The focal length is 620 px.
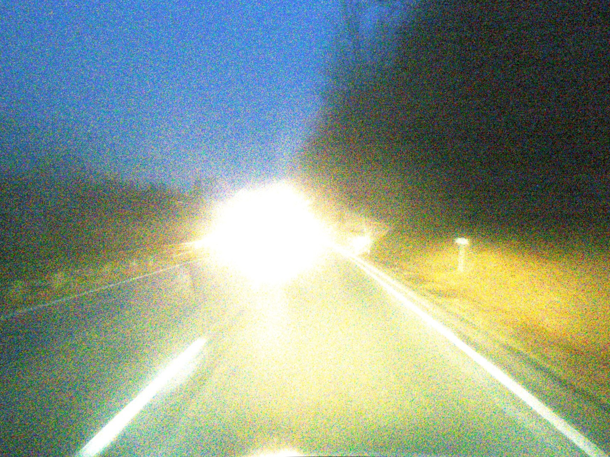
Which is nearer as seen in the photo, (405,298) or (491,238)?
(405,298)

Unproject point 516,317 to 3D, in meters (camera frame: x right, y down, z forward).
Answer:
(3.42, 1.37, 9.79)

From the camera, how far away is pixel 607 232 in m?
11.3

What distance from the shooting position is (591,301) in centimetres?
880

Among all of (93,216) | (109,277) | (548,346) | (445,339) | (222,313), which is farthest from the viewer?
(93,216)

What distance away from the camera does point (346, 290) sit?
14789mm

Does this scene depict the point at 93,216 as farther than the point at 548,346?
Yes

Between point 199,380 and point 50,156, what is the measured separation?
47041 millimetres

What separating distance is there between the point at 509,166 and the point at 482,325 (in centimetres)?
1523

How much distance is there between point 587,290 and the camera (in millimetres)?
9271

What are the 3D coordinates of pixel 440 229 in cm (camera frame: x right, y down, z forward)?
(606, 2, 2723)

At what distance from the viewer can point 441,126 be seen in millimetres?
28094

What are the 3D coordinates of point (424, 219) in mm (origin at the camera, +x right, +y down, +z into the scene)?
(6819, -482, 34676)

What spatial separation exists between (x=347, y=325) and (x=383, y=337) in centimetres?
108

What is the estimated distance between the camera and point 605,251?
33.3 feet

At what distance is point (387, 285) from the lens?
16376 millimetres

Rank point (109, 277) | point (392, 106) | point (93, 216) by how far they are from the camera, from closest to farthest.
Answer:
1. point (109, 277)
2. point (392, 106)
3. point (93, 216)

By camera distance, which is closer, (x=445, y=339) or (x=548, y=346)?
(x=548, y=346)

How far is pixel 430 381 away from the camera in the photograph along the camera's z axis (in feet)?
20.2

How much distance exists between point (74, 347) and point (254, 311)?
12.6 feet

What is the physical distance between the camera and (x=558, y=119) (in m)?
19.9

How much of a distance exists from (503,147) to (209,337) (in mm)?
19023

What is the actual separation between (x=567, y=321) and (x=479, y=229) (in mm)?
11571
